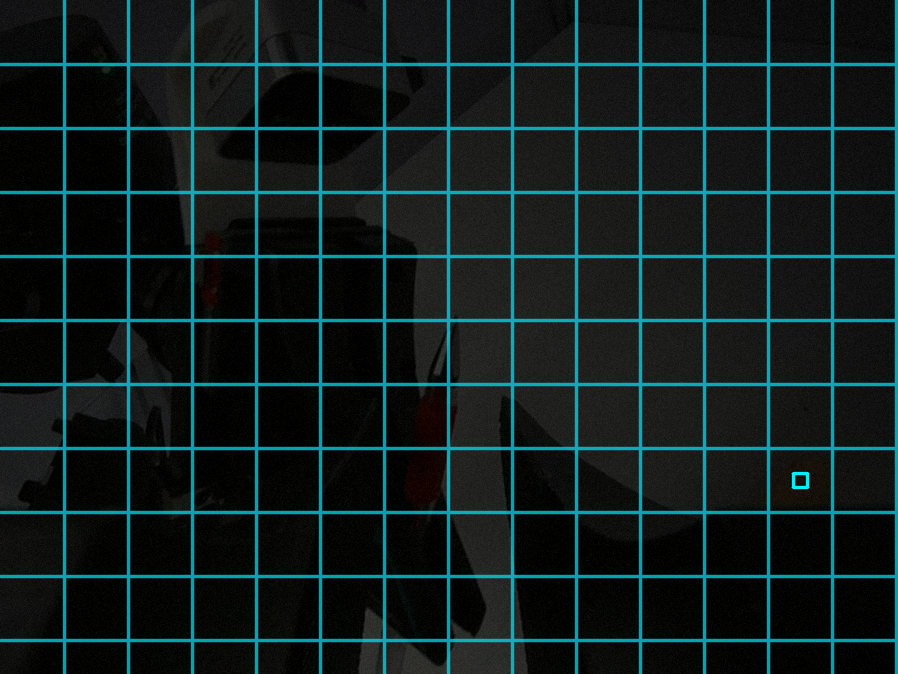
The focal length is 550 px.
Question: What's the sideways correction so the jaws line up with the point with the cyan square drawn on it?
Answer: Right: 19.8 cm

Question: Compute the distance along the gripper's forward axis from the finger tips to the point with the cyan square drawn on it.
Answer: 5.2 cm

